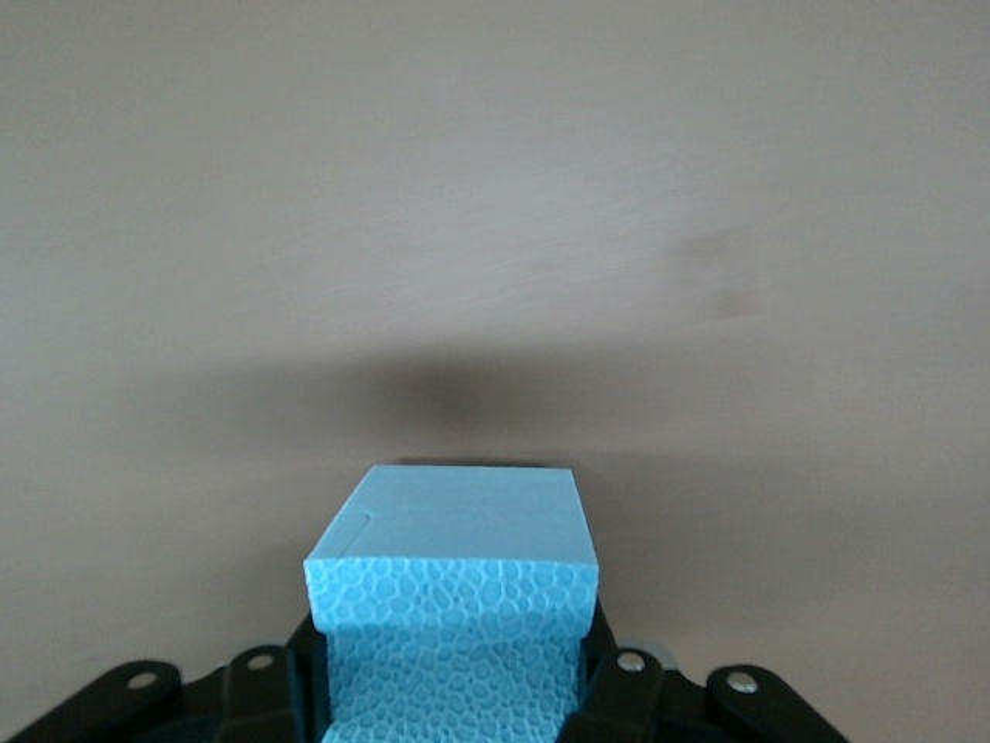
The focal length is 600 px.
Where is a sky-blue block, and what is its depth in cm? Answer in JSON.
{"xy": [452, 576], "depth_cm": 12.9}
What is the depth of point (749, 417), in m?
0.197
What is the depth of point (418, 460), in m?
0.198
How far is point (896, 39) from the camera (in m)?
0.183
